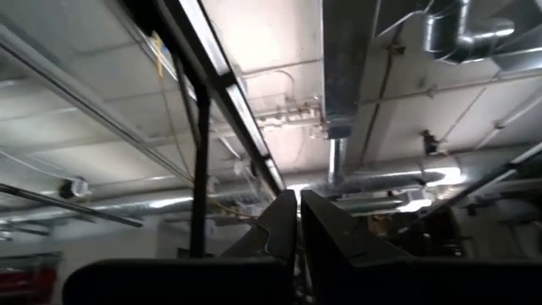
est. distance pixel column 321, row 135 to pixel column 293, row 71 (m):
1.06
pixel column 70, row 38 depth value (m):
2.01
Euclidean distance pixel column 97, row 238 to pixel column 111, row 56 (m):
4.13
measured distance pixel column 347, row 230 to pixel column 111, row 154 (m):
4.05
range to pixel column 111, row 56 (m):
2.18
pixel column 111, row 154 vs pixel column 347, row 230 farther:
pixel column 111, row 154
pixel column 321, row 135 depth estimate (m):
3.35
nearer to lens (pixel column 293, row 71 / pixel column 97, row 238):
pixel column 293, row 71
